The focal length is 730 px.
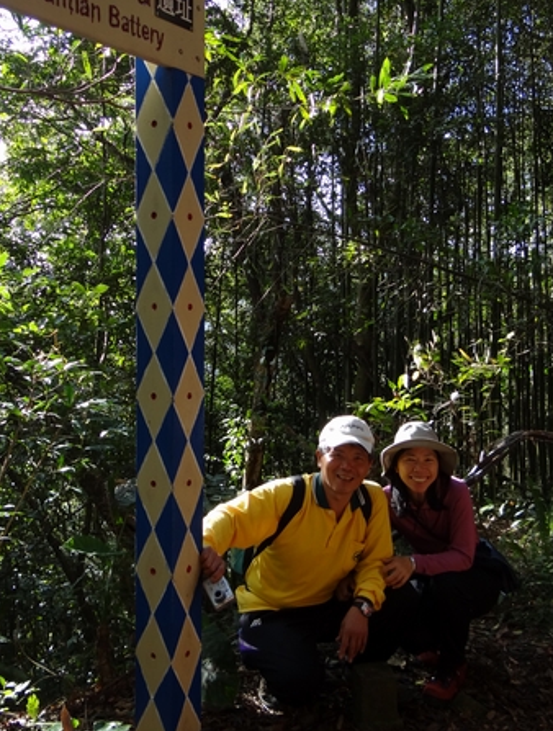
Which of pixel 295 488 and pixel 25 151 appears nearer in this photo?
pixel 295 488

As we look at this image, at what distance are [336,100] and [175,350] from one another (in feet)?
5.13

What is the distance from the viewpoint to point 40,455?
293 centimetres

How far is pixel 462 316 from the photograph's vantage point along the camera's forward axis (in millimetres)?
6181

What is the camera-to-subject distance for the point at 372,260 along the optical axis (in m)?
4.77

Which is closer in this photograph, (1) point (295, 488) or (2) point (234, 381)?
(1) point (295, 488)

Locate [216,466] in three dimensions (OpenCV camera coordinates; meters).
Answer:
(-0.55, 0.93, 6.76)

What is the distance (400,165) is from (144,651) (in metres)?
5.02

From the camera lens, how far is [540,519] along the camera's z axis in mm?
4382

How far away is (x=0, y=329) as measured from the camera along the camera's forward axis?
2458mm

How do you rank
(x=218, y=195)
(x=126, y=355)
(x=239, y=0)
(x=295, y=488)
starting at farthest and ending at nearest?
(x=239, y=0) > (x=126, y=355) > (x=218, y=195) > (x=295, y=488)

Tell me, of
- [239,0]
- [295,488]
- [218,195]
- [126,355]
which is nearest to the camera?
[295,488]

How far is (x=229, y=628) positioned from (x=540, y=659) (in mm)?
1198

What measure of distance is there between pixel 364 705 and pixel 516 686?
676 millimetres

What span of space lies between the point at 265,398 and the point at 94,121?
1.99 metres

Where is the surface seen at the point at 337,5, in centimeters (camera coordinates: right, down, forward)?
(55, -321, 639)

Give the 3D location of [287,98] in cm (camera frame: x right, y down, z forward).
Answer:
(6, -142, 383)

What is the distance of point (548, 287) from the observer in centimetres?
582

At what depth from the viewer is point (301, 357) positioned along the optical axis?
7.23 meters

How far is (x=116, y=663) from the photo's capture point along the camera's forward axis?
3130 millimetres

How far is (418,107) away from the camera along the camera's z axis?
5.95 m

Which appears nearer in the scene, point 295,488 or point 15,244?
point 295,488

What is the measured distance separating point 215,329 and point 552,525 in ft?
10.2
